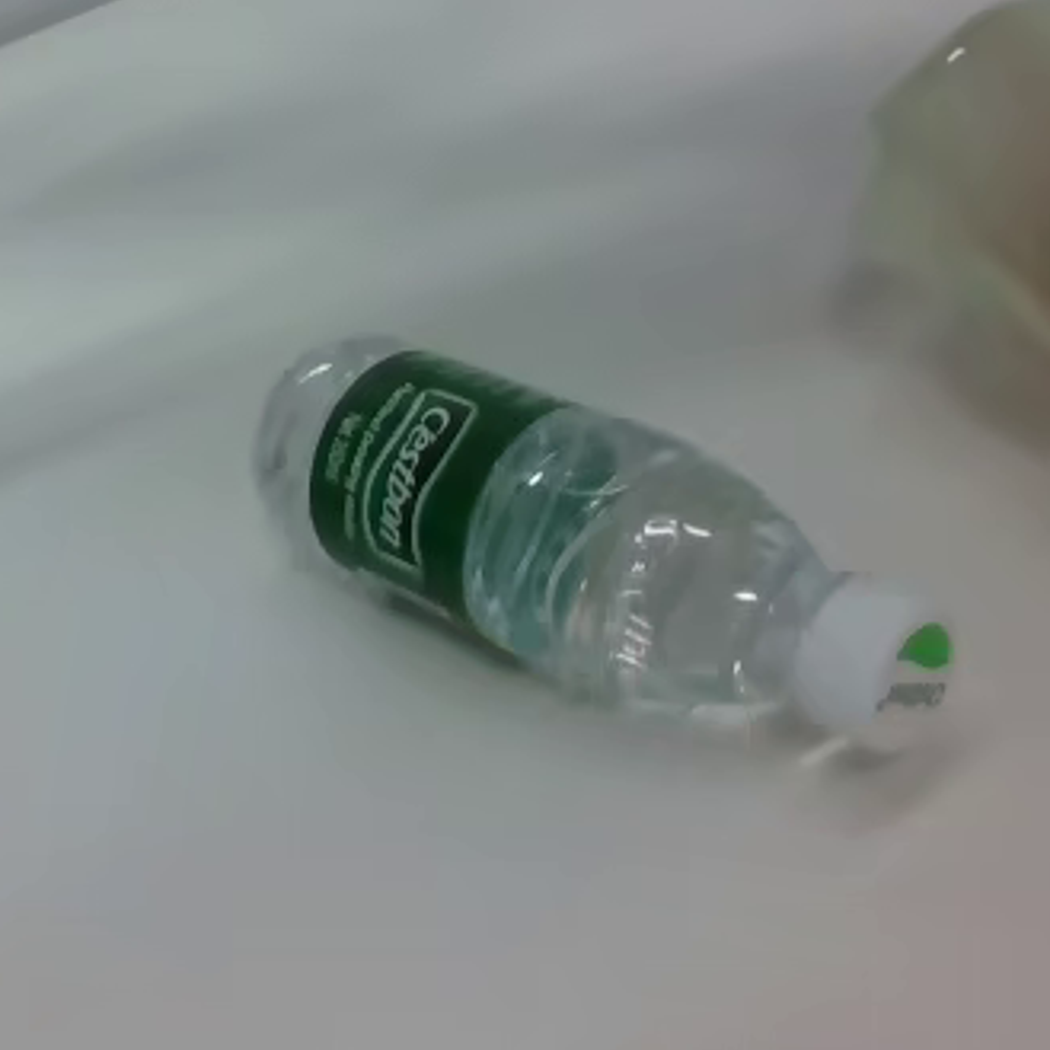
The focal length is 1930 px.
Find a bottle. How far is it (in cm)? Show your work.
Pixel: (556, 528)
Opposite edges: (542, 672), (666, 435)
Size in the image = √((666 − 542)² + (672 − 435)²) = 267 px
True size ≈ 6.1 cm
Depth = focal length × true size / size in the image = 1930 × 6.1 / 267 = 44.1 cm
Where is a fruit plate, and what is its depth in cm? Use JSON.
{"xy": [987, 129], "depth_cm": 54.2}
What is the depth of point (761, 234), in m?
0.60
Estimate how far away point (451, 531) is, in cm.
44.4
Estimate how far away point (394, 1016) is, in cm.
39.3
